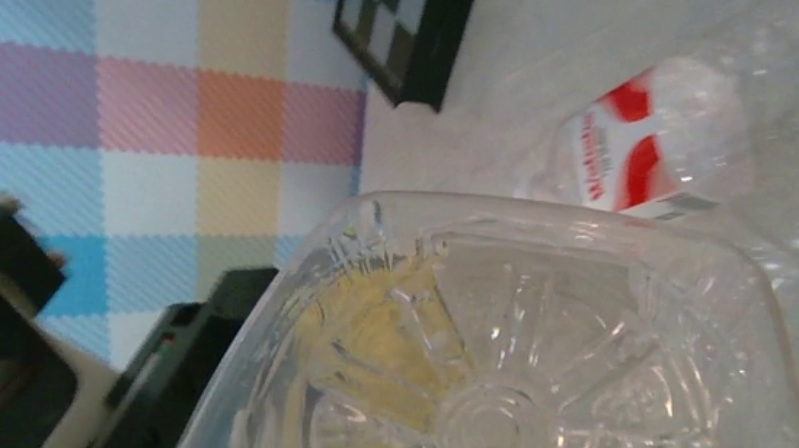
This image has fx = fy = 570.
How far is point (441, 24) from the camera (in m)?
0.43
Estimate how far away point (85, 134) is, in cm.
54.2
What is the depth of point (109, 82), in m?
0.54
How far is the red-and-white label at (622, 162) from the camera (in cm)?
25.3
